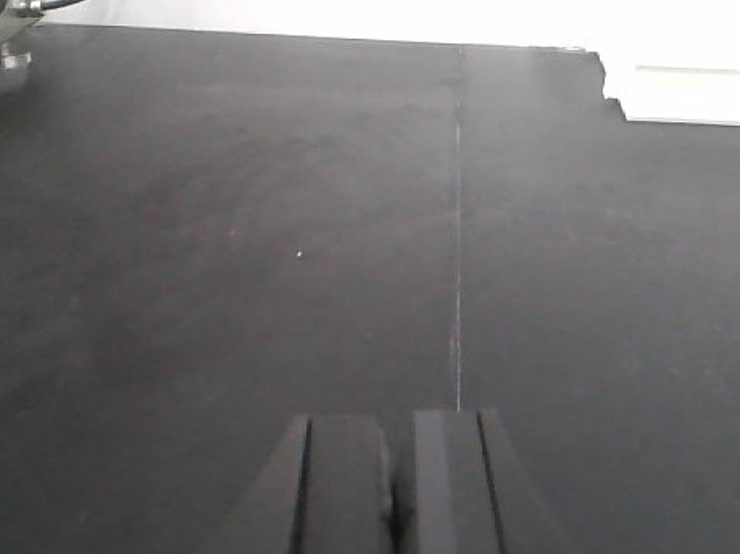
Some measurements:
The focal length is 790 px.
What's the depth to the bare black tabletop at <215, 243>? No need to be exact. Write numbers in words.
forty-six centimetres
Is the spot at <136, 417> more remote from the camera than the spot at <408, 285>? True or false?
false
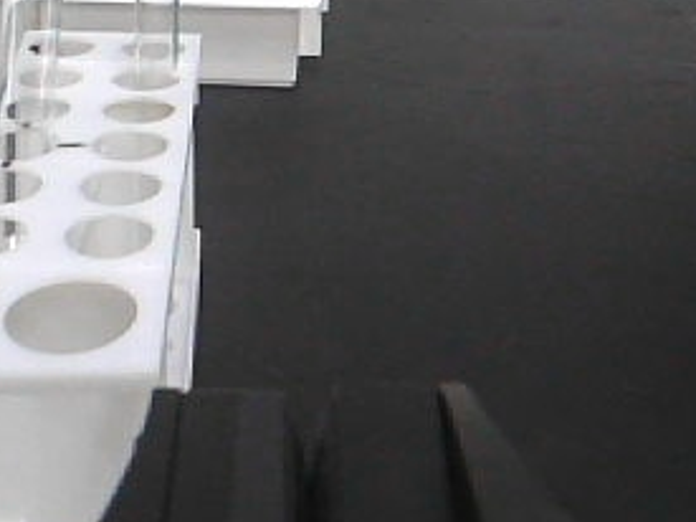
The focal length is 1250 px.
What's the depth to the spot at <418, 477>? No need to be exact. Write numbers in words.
ten centimetres
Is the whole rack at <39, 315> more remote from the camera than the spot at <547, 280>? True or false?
false
